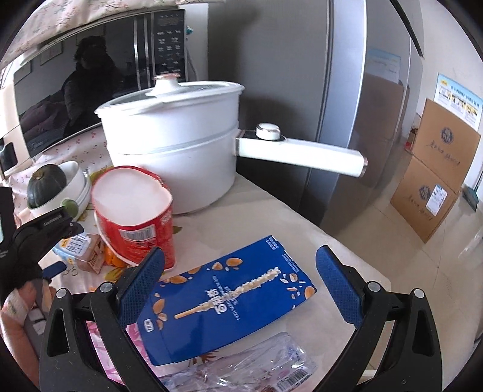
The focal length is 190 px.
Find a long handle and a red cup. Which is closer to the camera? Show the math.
Long handle: pixel (302, 151), depth ≈ 25.4 cm
Red cup: pixel (135, 211), depth ≈ 15.8 cm
Compare the depths: 15.8 < 25.4
Closer to the camera: red cup
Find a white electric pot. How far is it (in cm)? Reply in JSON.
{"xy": [175, 151], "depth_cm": 20.4}
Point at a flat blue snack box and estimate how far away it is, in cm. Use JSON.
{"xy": [226, 298], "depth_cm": 15.9}
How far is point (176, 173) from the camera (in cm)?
22.3
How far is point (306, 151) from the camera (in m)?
0.25
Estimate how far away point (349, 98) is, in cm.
23.7
